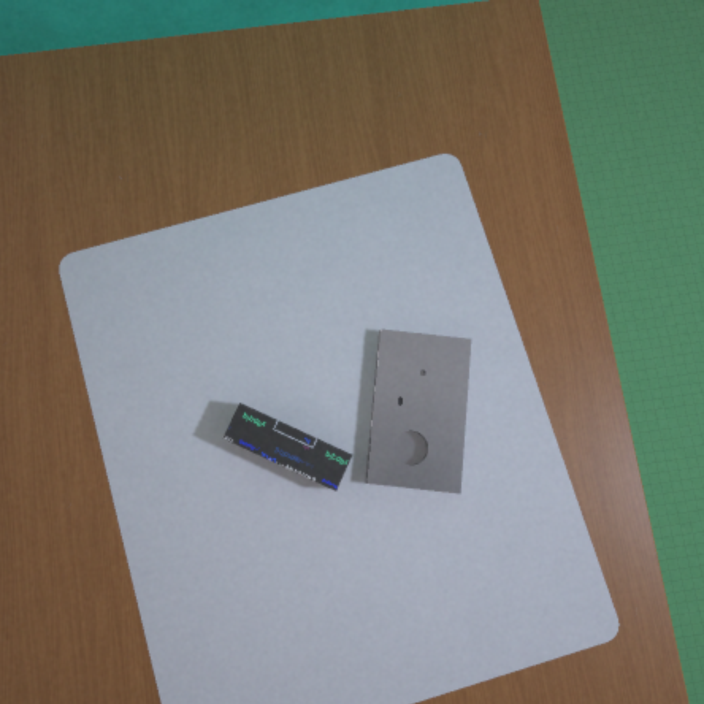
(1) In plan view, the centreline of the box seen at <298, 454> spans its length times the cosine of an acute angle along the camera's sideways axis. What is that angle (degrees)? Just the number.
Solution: 24
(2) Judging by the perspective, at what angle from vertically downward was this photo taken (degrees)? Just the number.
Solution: 12
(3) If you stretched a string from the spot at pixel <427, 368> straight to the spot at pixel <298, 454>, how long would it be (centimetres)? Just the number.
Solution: 15
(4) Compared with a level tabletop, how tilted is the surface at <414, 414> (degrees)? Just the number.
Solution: 0
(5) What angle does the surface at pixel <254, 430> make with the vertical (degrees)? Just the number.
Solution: 90
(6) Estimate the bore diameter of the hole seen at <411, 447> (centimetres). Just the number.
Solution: 3
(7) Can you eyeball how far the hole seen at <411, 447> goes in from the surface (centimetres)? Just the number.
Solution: 1
